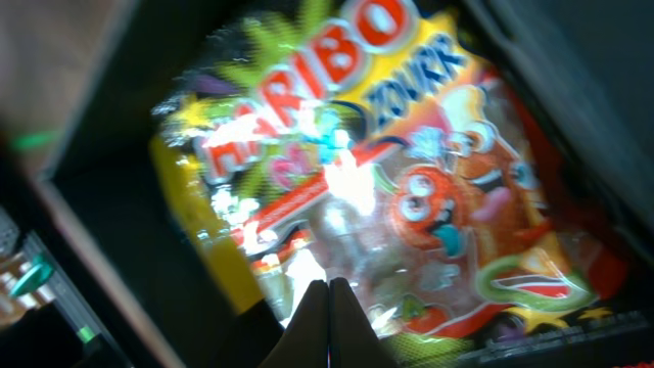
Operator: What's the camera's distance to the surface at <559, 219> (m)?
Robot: Its depth is about 0.09 m.
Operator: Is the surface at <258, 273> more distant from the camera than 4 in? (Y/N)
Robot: Y
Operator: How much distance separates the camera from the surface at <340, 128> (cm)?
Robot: The depth is 11 cm.
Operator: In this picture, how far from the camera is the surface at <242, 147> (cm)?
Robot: It's 13 cm away.
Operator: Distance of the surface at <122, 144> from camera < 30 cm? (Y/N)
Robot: Y
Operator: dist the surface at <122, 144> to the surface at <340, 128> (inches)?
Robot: ~5 in
